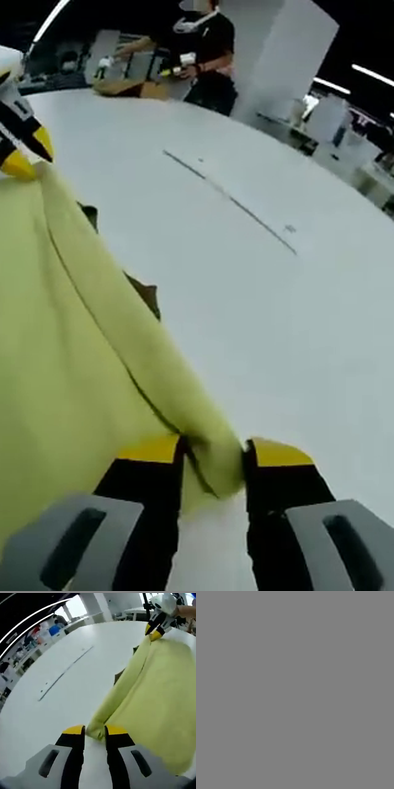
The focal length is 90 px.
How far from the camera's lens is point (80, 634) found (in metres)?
0.54

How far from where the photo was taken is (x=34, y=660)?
3183mm

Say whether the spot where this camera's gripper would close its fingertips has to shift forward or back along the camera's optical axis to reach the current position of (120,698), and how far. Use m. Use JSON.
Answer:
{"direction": "forward", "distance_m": 0.025}

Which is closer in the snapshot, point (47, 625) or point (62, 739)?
point (62, 739)

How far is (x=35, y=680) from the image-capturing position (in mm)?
357

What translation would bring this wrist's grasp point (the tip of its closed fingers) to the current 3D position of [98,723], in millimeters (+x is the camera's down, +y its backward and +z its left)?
(3, -7, -9)

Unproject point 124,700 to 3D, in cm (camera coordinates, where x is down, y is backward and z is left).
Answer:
(1.7, -14.9, -4.7)

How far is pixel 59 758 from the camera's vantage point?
0.152ft

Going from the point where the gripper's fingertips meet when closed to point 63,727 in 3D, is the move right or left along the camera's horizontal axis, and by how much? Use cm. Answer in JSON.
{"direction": "left", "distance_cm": 6.4}

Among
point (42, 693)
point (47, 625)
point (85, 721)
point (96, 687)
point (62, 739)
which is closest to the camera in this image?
point (62, 739)

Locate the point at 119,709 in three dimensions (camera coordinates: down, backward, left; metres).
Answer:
(0.031, -0.142, -0.036)

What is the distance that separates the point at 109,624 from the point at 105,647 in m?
0.38

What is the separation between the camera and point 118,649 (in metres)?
0.26

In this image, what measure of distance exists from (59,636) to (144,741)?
7.902ft

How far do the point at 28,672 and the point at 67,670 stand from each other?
1.671 feet

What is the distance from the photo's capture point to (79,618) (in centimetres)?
288.9

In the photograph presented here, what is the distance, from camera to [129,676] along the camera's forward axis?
0.16 meters

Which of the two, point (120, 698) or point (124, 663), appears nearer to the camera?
point (120, 698)

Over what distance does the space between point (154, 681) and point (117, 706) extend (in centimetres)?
9.0

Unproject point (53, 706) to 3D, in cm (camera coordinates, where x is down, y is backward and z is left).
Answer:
(4.2, -20.8, 11.9)

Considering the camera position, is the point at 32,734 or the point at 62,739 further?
the point at 32,734

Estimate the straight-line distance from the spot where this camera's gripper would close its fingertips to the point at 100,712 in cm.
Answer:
2.2

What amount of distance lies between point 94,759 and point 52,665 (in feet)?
1.34

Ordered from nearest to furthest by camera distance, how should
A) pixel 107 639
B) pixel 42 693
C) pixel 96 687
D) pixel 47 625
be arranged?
1. pixel 96 687
2. pixel 42 693
3. pixel 107 639
4. pixel 47 625

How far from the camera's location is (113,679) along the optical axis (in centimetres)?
19.0

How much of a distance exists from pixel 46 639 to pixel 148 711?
2.38 metres

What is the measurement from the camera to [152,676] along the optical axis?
0.15 metres
